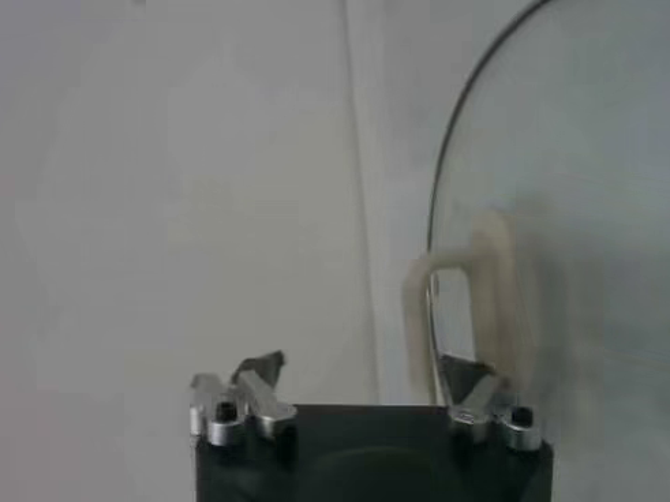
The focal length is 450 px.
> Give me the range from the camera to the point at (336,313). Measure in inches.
Somewhere near 22.0 inches.
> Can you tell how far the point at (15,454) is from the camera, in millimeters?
Approximately 525 millimeters.
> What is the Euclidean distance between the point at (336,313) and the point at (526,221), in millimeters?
About 343 millimeters.
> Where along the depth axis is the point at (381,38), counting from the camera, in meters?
The point at (381,38) sits about 0.420 meters away.
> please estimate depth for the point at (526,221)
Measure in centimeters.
It's roughly 24.6 centimeters from the lens.
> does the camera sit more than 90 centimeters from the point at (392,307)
no
